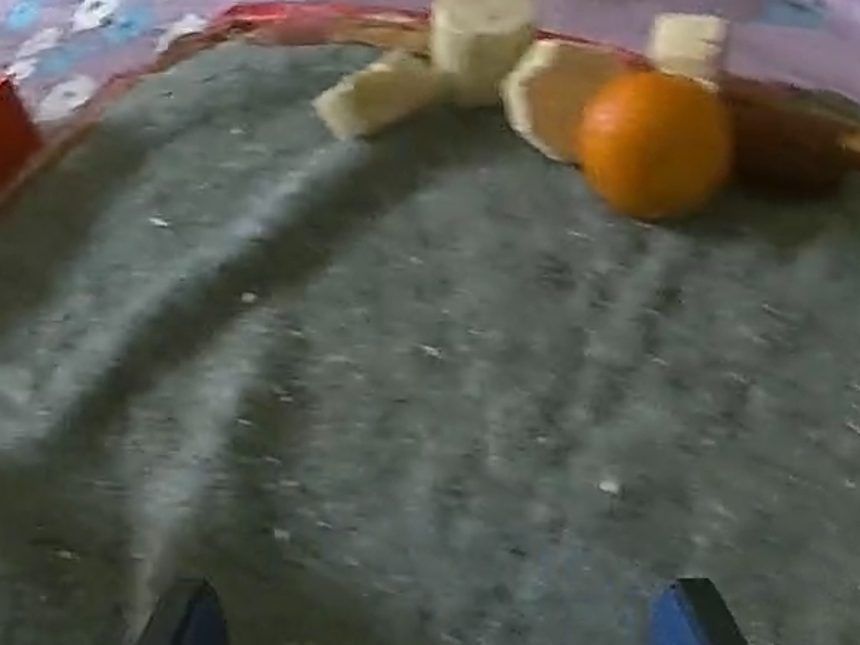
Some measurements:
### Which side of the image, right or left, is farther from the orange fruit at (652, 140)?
left

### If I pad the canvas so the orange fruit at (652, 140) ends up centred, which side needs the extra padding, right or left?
right

